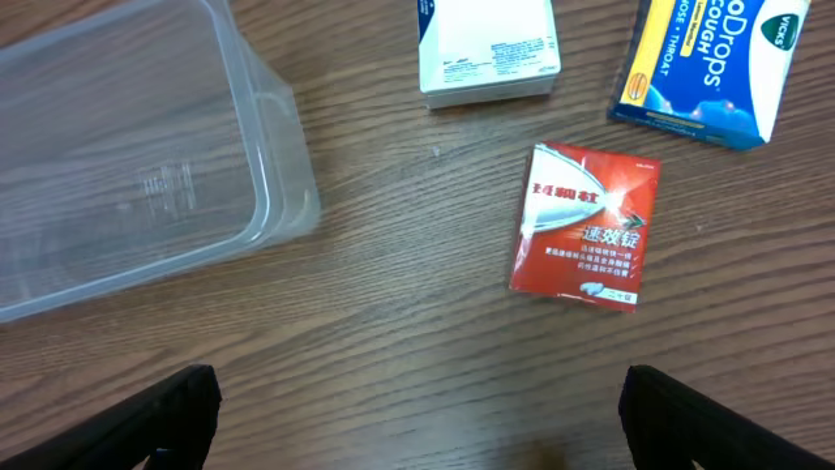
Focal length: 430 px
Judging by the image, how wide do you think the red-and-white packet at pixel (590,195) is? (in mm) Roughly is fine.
about 69 mm
